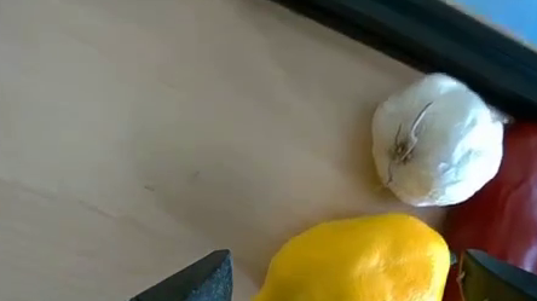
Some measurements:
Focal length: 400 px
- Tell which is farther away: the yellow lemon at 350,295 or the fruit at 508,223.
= fruit
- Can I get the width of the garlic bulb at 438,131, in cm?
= 4.3
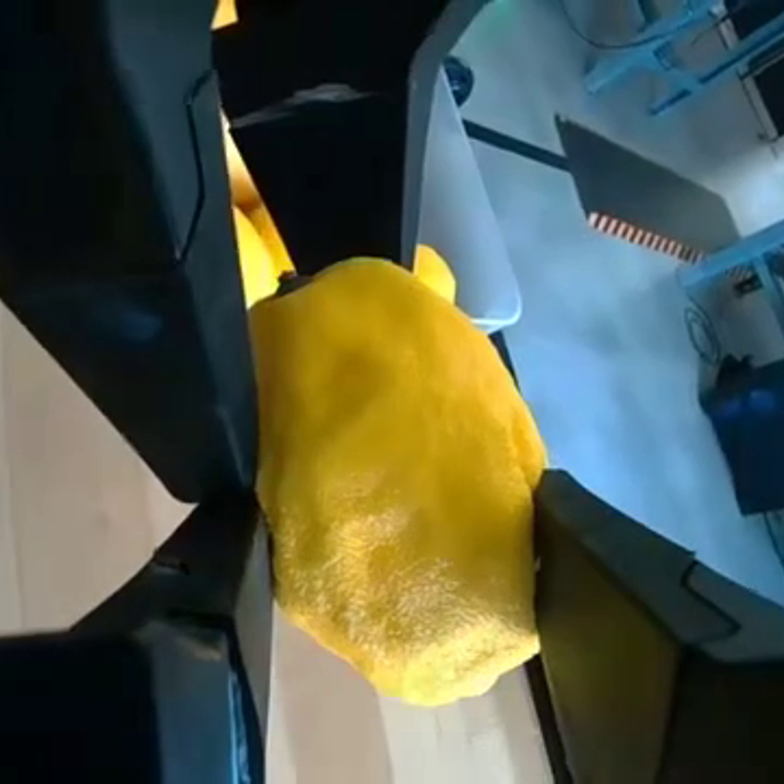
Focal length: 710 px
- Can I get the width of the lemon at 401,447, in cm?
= 4.0
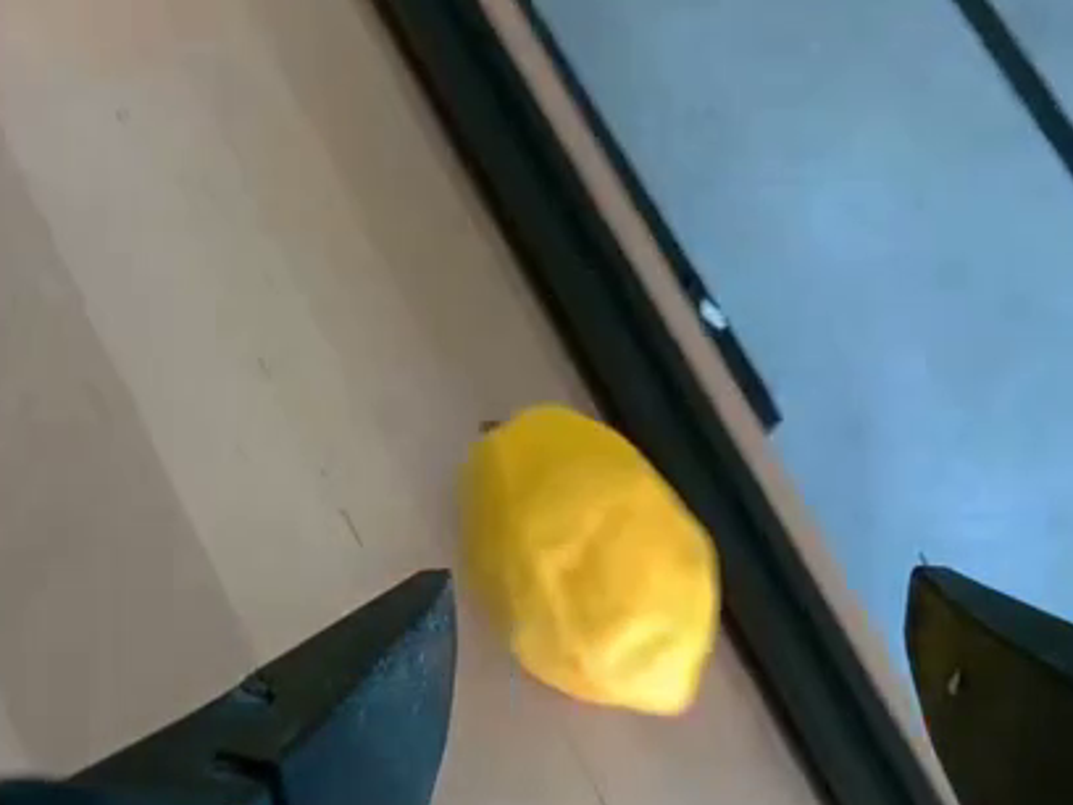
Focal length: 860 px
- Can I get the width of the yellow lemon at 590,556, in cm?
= 4.3
